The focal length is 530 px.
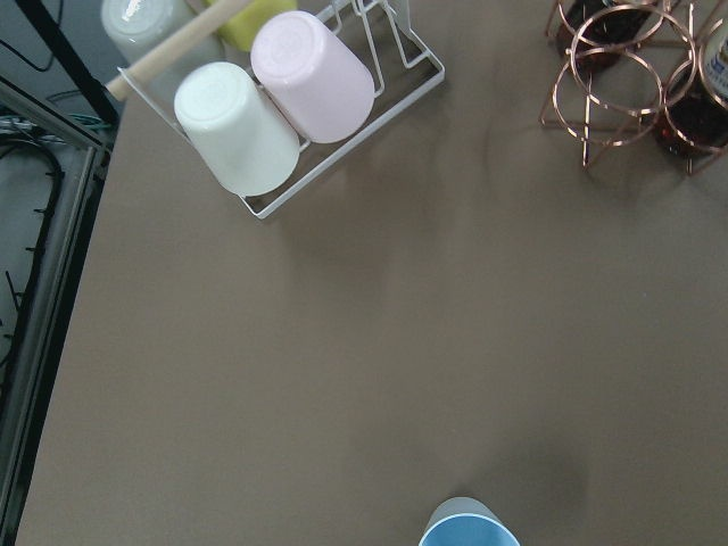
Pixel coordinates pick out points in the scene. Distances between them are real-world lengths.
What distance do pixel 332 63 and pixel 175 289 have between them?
0.935 feet

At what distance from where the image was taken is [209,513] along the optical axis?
491 millimetres

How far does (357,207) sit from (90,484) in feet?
1.23

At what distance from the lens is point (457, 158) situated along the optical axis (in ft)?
1.73

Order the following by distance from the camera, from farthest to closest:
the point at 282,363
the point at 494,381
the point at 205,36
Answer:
the point at 282,363, the point at 494,381, the point at 205,36

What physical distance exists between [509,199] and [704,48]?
19.4cm

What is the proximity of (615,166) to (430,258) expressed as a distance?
0.644 feet

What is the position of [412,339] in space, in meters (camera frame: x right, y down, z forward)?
(0.045, 0.060, 0.497)

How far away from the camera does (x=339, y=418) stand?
49.3 cm

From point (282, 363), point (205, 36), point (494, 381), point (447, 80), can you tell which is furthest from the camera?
point (447, 80)

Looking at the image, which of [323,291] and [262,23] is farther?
[323,291]

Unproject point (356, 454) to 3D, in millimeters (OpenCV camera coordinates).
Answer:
(-7, 163, 484)

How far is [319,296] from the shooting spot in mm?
518

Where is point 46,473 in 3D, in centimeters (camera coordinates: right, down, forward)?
(-31.5, 19.5, 52.1)

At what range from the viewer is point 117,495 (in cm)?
50.6

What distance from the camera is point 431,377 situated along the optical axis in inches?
19.21

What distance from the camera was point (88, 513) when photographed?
507 mm

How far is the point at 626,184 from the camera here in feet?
1.63

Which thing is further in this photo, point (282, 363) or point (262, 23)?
point (282, 363)

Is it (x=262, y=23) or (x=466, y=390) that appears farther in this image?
(x=466, y=390)

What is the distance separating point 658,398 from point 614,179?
0.668 ft

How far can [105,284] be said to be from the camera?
0.55 metres

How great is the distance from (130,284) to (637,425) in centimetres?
50.2
